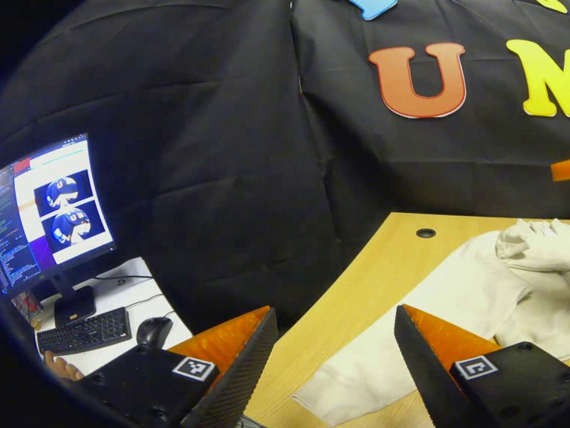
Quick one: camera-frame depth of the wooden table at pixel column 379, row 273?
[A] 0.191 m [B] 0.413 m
B
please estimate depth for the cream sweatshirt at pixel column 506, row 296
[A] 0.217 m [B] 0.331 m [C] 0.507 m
A
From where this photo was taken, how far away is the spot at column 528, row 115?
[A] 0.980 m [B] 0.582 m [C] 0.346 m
C
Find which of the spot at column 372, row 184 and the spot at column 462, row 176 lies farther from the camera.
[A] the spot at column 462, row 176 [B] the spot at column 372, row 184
B
